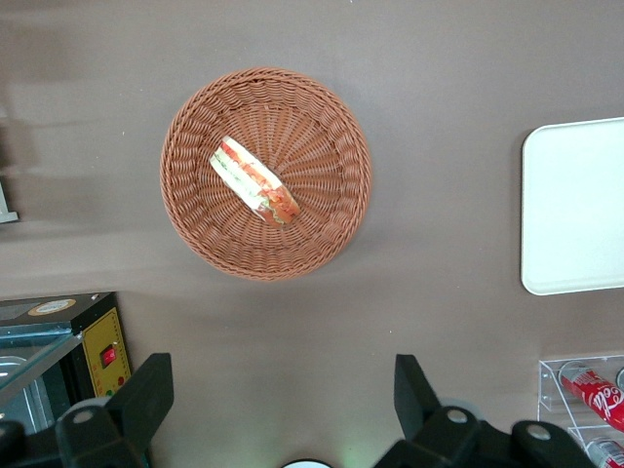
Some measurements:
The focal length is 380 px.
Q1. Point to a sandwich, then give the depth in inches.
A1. (255, 182), 18.3 inches

